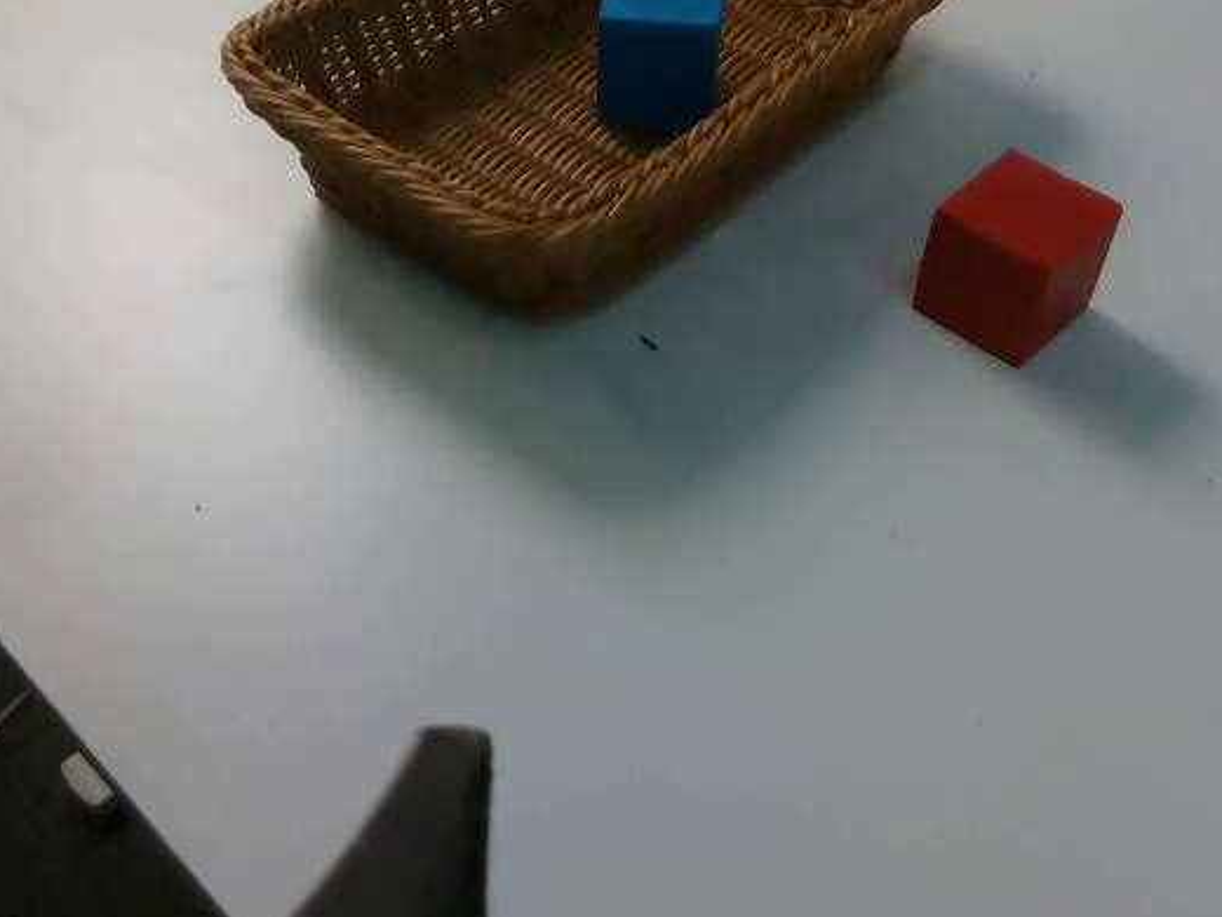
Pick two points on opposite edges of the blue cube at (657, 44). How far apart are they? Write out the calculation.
Real size ≈ 4.8 cm
Edge pixels: (600, 40), (717, 50)
Apparent size = sqrt((717 - 600)^2 + (50 - 40)^2) = 117 px
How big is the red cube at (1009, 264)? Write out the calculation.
Real size ≈ 6.8 cm
Edge pixels: (971, 341), (1055, 173)
Apparent size = sqrt((1055 - 971)^2 + (341 - 173)^2) = 188 px
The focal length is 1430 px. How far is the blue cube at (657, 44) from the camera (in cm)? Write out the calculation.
Distance = focal length * real size / apparent size = 1430 * 4.8 / 117 = 58.7 cm
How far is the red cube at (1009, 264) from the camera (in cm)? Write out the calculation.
Distance = focal length * real size / apparent size = 1430 * 6.8 / 188 = 51.7 cm
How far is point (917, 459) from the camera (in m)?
0.512
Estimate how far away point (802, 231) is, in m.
0.596
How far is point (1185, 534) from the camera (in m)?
0.489
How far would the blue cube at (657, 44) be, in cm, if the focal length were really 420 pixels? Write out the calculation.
Distance = focal length * real size / apparent size = 420 * 4.8 / 117 = 17.2 cm
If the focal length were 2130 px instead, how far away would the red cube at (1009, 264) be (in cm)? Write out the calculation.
Distance = focal length * real size / apparent size = 2130 * 6.8 / 188 = 77.0 cm
